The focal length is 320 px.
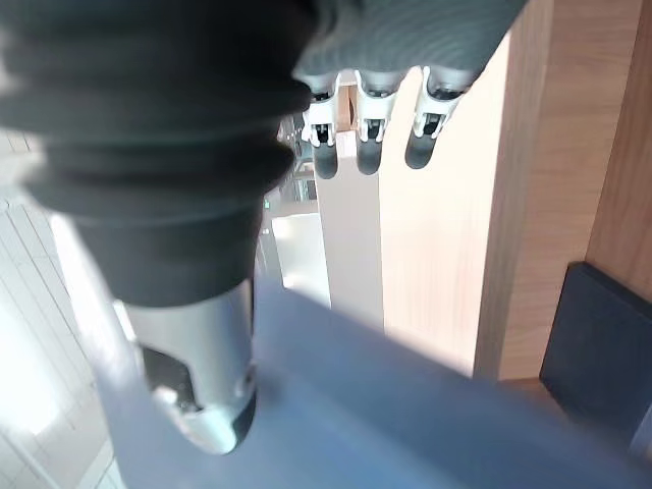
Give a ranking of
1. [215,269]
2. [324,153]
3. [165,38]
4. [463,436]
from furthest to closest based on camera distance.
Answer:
[324,153], [463,436], [215,269], [165,38]

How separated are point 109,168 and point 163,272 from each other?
0.020 metres

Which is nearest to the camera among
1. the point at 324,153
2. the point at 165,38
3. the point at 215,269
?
the point at 165,38

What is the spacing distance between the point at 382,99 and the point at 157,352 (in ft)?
0.455

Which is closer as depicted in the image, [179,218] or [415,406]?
[179,218]

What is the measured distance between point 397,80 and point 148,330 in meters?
0.125

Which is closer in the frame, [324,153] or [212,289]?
[212,289]

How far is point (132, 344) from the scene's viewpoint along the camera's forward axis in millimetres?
75

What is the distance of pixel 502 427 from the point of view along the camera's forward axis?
95 millimetres

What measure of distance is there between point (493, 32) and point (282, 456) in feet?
0.436

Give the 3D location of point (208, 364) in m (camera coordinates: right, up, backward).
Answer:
(-0.024, -0.024, -0.075)

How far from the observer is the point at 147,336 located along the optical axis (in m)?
0.071

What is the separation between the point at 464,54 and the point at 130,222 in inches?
3.49

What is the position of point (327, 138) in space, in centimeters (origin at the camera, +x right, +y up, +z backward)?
(0.9, 6.6, -17.5)

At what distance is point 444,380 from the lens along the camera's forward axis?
10.7 centimetres

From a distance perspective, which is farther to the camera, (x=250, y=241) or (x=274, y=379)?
(x=274, y=379)

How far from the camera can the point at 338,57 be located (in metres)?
0.080

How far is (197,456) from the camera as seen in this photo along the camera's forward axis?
0.401ft

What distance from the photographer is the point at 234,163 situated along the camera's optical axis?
2.21 inches

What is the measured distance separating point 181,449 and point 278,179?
0.389ft

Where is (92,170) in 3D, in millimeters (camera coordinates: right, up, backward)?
(-34, 14, -50)

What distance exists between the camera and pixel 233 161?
5.6 cm

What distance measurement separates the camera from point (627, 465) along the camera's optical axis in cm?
8.5
